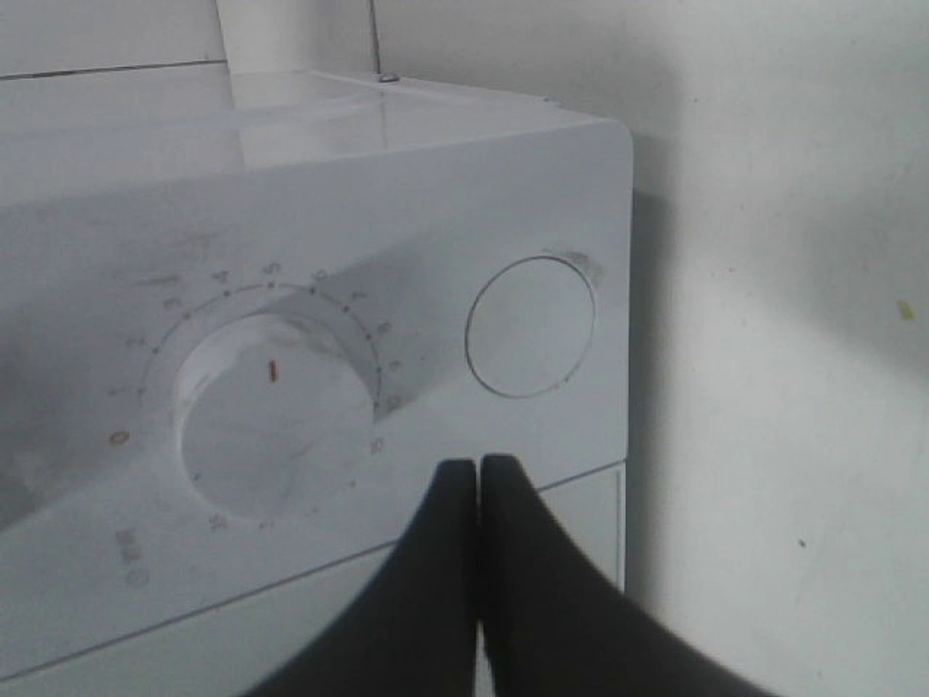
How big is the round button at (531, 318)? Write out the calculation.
True size: about 3.6 cm
Endpoints: (531, 256), (531, 397)
Size in pixels = 397 - 256 = 141 px
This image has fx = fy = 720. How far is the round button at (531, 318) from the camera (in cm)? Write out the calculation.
Depth = focal length * true size / size in pixels = 720 * 3.6 / 141 = 18.4 cm
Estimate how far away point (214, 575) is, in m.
0.162
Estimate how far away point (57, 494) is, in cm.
14.2
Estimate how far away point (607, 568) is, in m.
0.211
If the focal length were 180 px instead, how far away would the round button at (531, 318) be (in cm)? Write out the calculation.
Depth = focal length * true size / size in pixels = 180 * 3.6 / 141 = 4.6 cm
